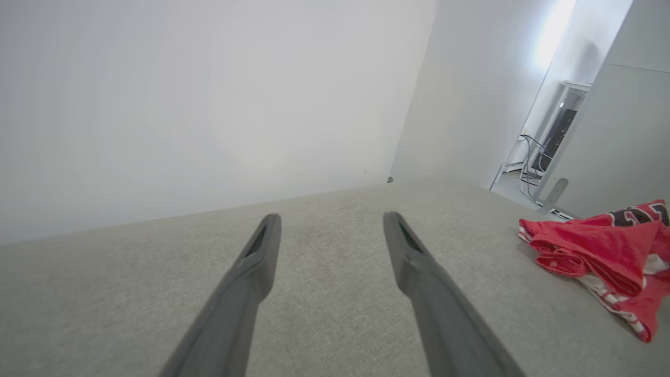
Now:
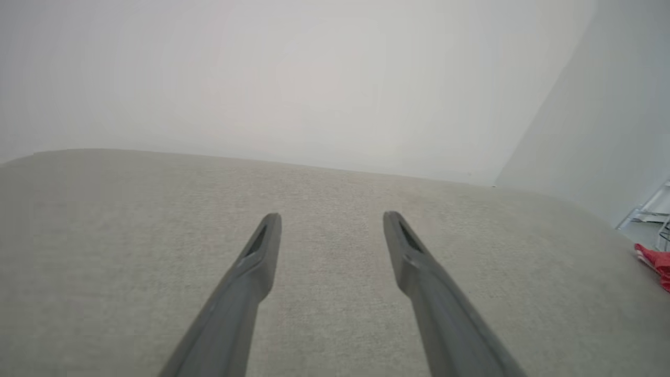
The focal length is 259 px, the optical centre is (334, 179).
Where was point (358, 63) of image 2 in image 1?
[233, 73]
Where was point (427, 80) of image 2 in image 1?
[323, 83]
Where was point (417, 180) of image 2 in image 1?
[334, 206]
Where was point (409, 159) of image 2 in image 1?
[326, 173]
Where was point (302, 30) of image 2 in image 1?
[138, 39]
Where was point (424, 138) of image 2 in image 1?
[336, 147]
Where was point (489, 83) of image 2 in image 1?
[390, 77]
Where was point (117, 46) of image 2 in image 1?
out of view
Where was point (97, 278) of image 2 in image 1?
out of view
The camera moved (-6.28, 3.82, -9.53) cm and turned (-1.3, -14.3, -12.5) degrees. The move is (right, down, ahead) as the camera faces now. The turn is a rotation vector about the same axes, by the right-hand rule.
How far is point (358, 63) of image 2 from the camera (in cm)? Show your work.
Match in image 1: (233, 73)
Lens distortion: small
With the camera's turn undone = (233, 73) rotated by (1.3, 14.3, 12.5) degrees = (325, 60)
Shift in x = 325 - 358 = -33 px
Pixels from centre = 325 - 334 = -9 px
Depth = (focal length * move right - pixels from centre * move ahead) / shift = (259 * (-6.28) - (-9) * (-9.53)) / (-33) = (-1626.52 - 85.77) / (-33) = -1712.29 / (-33) = 51.9 cm
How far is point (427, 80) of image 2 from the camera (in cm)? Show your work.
Match in image 1: (323, 83)
Lens distortion: small
With the camera's turn undone = (323, 83) rotated by (1.3, 14.3, 12.5) degrees = (411, 80)
Shift in x = 411 - 427 = -16 px
Pixels from centre = 411 - 334 = 77 px
Depth = (focal length * move right - pixels from centre * move ahead) / shift = (259 * (-6.28) - 77 * (-9.53)) / (-16) = (-1626.52 - (-733.81)) / (-16) = -892.71 / (-16) = 55.8 cm
